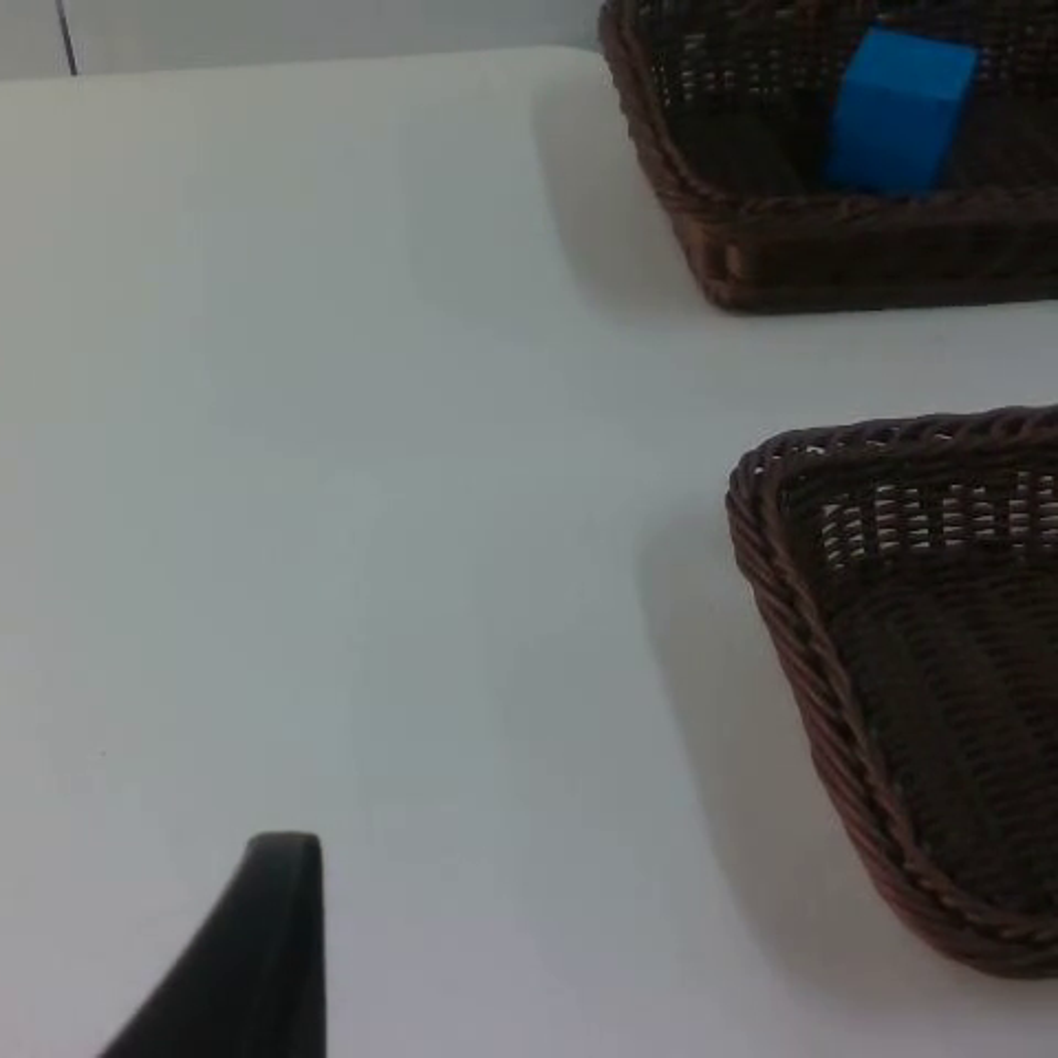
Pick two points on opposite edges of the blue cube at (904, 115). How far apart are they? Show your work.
True size ≈ 5.0 cm
Opposite edges: (839, 96), (955, 131)
Apparent size = √((955 - 839)² + (131 - 96)²) = 121 px
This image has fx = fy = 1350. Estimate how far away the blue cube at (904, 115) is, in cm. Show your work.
Depth = focal length × true size / apparent size = 1350 × 5.0 / 121 = 55.8 cm
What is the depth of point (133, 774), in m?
0.45
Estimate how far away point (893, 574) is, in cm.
48.0
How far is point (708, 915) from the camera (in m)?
0.42
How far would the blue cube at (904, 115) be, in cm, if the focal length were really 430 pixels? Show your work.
Depth = focal length × true size / apparent size = 430 × 5.0 / 121 = 17.8 cm
